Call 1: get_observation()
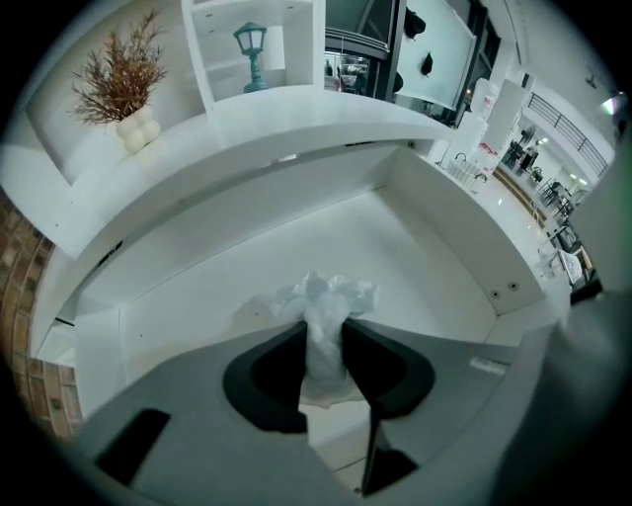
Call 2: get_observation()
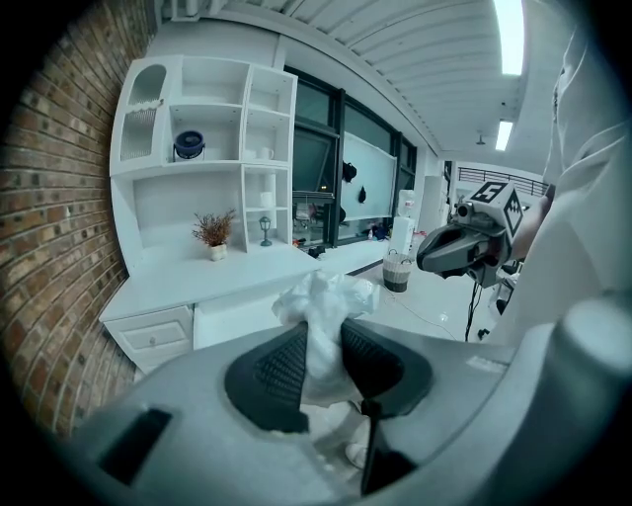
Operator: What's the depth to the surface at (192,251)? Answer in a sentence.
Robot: Measured from the camera, the surface at (192,251) is 0.828 m away.
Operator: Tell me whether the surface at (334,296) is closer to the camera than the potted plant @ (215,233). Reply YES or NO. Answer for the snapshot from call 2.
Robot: YES
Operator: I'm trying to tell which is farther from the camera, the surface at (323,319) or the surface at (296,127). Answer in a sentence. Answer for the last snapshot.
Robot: Of the surface at (323,319) and the surface at (296,127), the one farther from the camera is the surface at (296,127).
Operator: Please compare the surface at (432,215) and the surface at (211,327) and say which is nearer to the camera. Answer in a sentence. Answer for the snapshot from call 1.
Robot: Checking the surface at (432,215) against the surface at (211,327), the one with less depth is the surface at (211,327).
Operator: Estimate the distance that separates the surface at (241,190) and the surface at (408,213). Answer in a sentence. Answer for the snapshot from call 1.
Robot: The distance separating the surface at (241,190) and the surface at (408,213) is roughly 0.234 m.
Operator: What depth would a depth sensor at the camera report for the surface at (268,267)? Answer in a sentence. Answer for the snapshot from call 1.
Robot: From the lens, the surface at (268,267) is about 0.169 m away.
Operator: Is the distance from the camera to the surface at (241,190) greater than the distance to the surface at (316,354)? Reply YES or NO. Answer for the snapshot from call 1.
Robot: YES
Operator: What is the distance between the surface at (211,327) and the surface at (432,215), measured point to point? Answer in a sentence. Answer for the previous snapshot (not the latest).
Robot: In the real scene, the surface at (211,327) and the surface at (432,215) are separated by 0.323 m, point to point.
